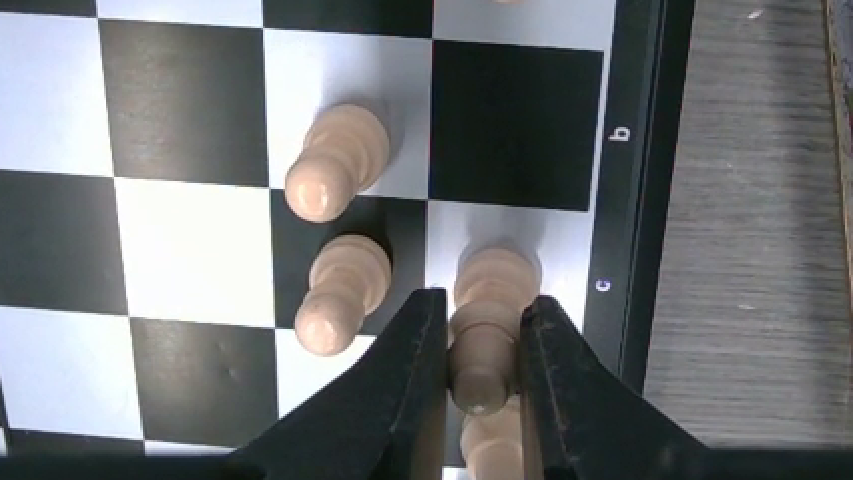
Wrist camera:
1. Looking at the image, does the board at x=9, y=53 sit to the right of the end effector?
no
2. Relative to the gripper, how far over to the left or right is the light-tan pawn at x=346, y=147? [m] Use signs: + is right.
-0.023
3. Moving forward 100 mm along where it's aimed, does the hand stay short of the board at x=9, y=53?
no
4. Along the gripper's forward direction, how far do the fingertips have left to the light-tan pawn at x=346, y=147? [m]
0.023
